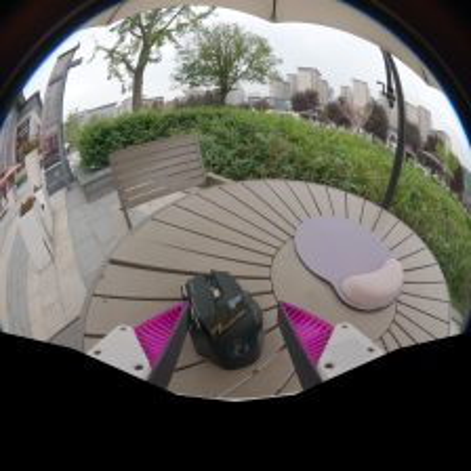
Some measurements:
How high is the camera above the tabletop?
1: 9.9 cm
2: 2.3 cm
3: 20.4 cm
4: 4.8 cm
3
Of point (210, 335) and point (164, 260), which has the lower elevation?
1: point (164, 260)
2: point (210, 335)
1
